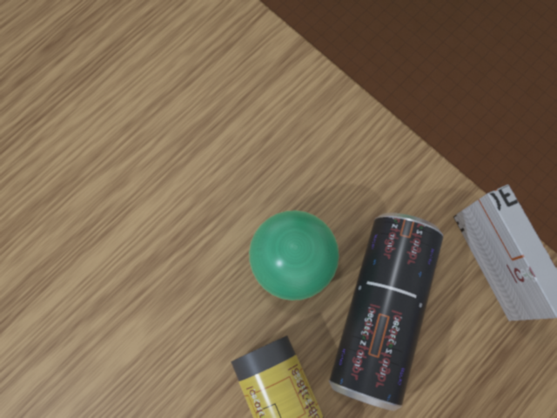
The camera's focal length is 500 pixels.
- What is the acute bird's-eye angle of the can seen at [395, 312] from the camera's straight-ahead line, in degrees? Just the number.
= 18
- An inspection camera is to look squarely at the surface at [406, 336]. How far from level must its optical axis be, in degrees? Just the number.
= 60
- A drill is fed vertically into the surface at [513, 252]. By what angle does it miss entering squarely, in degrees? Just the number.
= 90
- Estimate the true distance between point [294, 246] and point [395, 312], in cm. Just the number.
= 8
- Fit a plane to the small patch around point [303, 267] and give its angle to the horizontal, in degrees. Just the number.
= 25
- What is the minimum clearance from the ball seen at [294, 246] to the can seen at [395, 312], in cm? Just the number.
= 2
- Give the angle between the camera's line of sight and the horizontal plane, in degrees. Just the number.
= 76
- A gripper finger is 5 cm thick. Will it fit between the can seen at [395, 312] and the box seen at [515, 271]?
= no
